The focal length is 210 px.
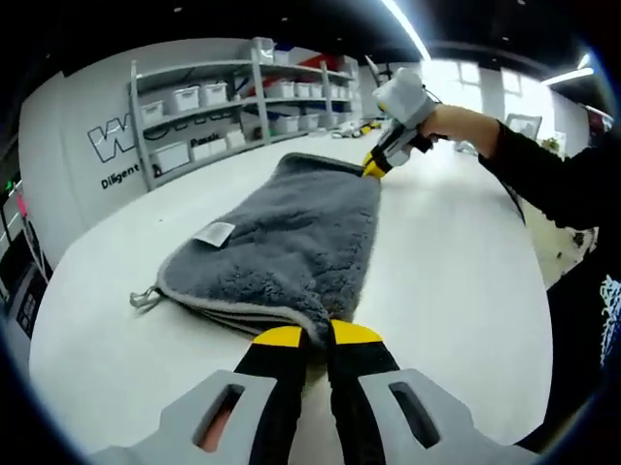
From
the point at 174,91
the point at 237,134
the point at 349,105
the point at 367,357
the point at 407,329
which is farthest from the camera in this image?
the point at 349,105

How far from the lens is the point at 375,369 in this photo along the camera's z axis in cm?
6.4

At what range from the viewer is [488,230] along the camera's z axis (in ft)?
0.600

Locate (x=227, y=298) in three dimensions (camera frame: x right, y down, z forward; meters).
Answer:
(-0.055, 0.044, 0.126)

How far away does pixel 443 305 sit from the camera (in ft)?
0.397

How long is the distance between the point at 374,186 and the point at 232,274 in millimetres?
232

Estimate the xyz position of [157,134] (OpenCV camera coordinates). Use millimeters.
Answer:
(-1873, -1199, 1796)

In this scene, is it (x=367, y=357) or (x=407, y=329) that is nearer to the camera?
(x=367, y=357)

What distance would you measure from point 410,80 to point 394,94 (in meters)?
0.033

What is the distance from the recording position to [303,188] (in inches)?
11.37

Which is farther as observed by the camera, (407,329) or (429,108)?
(429,108)

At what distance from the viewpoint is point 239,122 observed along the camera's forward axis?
2.623 meters

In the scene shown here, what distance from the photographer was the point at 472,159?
0.493 m

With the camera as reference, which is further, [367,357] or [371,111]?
[371,111]

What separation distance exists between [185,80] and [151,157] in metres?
1.067

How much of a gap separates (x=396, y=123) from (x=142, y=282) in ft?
1.374

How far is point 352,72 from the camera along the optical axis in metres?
3.611

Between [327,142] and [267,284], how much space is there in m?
0.935

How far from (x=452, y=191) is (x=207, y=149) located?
2540mm

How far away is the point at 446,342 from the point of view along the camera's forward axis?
9.6cm

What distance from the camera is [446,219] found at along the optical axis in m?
0.217

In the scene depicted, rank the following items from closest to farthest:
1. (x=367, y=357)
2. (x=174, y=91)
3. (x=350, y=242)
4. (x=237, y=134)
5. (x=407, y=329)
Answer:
(x=367, y=357) → (x=407, y=329) → (x=350, y=242) → (x=174, y=91) → (x=237, y=134)

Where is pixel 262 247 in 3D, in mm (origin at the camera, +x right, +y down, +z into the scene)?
(-43, 13, 181)
